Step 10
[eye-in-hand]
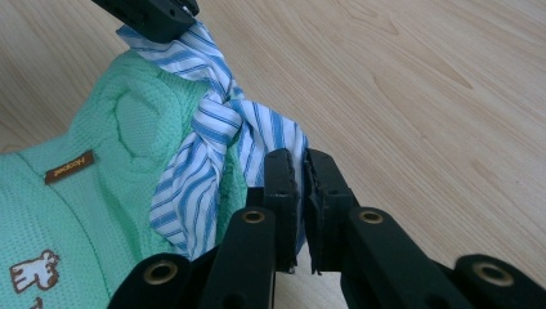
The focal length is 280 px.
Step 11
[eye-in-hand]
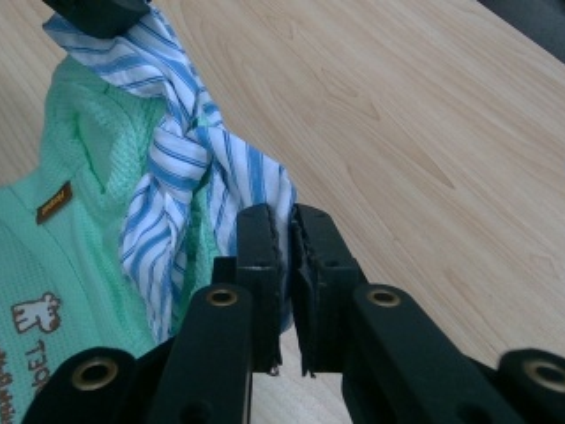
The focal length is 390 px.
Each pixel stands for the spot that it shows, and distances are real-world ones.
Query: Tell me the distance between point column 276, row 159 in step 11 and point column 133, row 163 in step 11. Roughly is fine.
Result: The actual distance between point column 276, row 159 in step 11 and point column 133, row 163 in step 11 is close to 14 cm.
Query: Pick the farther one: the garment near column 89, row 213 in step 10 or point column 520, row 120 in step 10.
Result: Looking at the garment near column 89, row 213 in step 10 and point column 520, row 120 in step 10, the one further back is point column 520, row 120 in step 10.
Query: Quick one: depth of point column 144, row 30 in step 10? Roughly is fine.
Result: From where the picture was taken, point column 144, row 30 in step 10 is about 12 cm away.
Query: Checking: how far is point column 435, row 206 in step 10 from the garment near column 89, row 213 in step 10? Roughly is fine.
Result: The real-world distance between point column 435, row 206 in step 10 and the garment near column 89, row 213 in step 10 is approximately 21 cm.
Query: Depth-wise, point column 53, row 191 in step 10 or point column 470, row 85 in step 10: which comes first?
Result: In the comparison between point column 53, row 191 in step 10 and point column 470, row 85 in step 10, the closer to the camera is point column 53, row 191 in step 10.
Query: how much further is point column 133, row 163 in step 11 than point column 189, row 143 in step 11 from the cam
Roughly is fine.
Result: The difference in camera distance, point column 133, row 163 in step 11 minus point column 189, row 143 in step 11, is 3 cm.
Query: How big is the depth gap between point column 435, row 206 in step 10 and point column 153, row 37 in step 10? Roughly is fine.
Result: Seen from the camera, point column 435, row 206 in step 10 lies further off than point column 153, row 37 in step 10 by about 5 cm.
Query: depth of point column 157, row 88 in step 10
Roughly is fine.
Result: The scene depth at point column 157, row 88 in step 10 is 14 cm.
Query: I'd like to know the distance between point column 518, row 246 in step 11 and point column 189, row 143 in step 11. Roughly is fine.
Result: Measured point to point, point column 518, row 246 in step 11 and point column 189, row 143 in step 11 are 24 cm apart.
